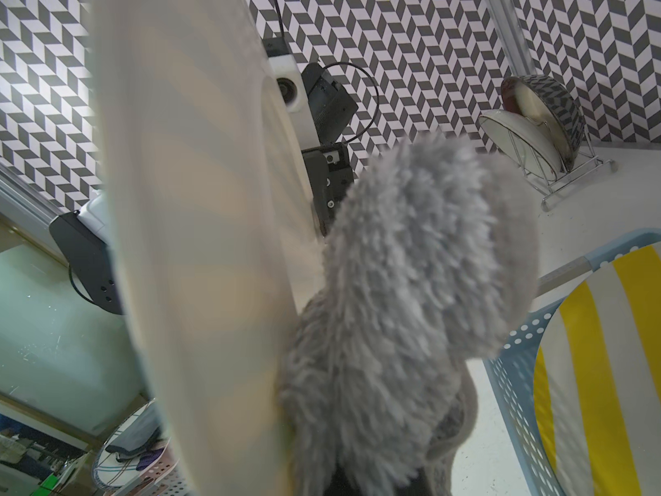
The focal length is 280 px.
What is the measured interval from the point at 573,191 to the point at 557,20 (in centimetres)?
28.9

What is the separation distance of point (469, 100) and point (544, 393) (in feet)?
1.904

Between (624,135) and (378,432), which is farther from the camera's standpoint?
(624,135)

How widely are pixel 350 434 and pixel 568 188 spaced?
0.623 m

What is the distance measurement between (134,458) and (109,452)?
0.099 m

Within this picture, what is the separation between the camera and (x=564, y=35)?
47.7 cm

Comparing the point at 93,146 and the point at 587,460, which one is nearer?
the point at 587,460

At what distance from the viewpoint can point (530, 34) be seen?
1.800 ft

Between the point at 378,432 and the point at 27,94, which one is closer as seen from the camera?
the point at 378,432

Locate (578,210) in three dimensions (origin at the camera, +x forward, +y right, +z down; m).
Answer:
(0.435, 0.416, -0.059)

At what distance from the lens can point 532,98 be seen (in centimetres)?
43.5

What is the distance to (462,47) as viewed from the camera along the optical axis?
581 mm

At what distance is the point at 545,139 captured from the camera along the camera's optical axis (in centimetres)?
42.3

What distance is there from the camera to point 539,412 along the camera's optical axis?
27.7 centimetres

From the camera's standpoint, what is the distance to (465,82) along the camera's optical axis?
1.997ft

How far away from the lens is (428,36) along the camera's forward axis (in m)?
0.572

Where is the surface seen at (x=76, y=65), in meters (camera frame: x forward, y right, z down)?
(0.563, -0.471, -0.316)

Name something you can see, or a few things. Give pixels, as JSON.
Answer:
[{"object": "rack", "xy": [561, 171]}, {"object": "cloth", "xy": [406, 300]}]
